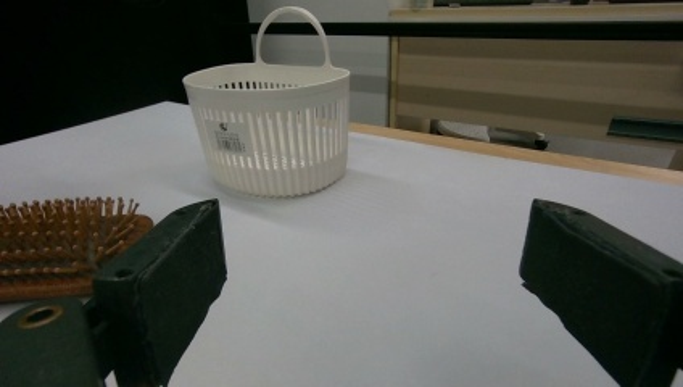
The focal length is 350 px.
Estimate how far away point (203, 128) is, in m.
0.313
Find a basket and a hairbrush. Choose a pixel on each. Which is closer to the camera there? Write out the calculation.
Basket: pixel (269, 108), depth ≈ 27.7 cm
Hairbrush: pixel (65, 236), depth ≈ 22.9 cm
Compare the depths: 22.9 < 27.7
Answer: hairbrush
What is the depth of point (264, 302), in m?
0.212
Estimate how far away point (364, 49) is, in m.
1.453
